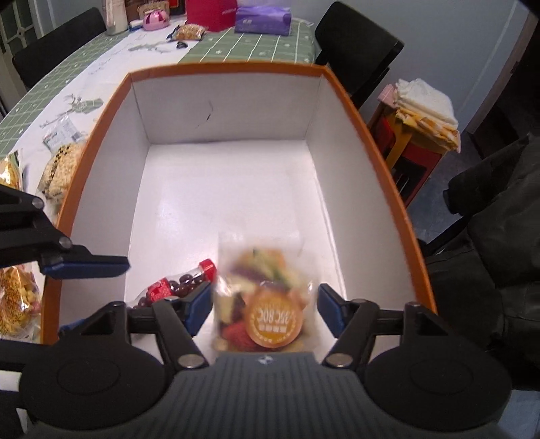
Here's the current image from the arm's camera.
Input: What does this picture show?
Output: The picture shows a black robotic gripper holding a clear, colourful package over an open, pale-lined box on a table.
Input: Need the closer of pixel 326,344 and pixel 196,53 to the camera. Answer in a sentence.
Output: In the depth comparison of pixel 326,344 and pixel 196,53, the closer one is pixel 326,344.
Input: Which object lies further away from the lens, pixel 307,387 or pixel 314,176? Answer in a sentence.
Output: Between pixel 307,387 and pixel 314,176, the object deeper in the scene is pixel 314,176.
Input: is pixel 395,287 more distant from the lens than pixel 173,323
(Y/N)
Output: Y.
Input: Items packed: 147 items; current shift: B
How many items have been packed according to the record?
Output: According to the record, 147 items have been packed.
Input: From the camera's point of view, is the orange-rimmed white box located at 371,142 or the point located at 209,270 farther away? Answer in a sentence.
Output: Of the pair the point located at 209,270 and the orange-rimmed white box located at 371,142, the one farther out is the point located at 209,270.
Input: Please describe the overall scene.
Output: A black gripper is positioned over a large open box with a pale interior, holding a transparent package with colourful contents, while a red and dark wrapped item lies inside the box. The box rests on a table with a green patterned covering and a white strip, where several other small packaged items are placed. Dark chairs and a small stool with cloths on it stand around the table on a grey floor.
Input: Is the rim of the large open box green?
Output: No, the rim of the large open box is orange-brown.
